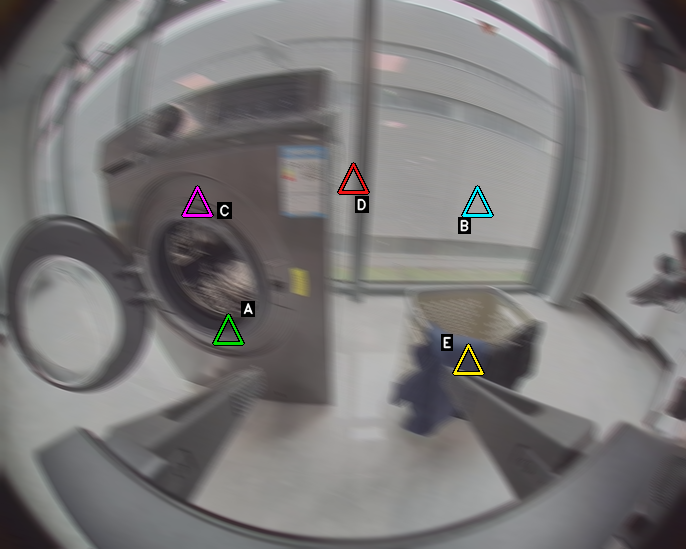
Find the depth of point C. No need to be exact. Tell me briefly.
About 31 centimeters.

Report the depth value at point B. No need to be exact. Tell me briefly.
Looks like 103 centimeters.

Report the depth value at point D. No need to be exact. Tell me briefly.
Maybe 87 centimeters.

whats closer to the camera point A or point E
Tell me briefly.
Point E, it seems.

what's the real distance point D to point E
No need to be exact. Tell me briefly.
roughly 85 centimeters

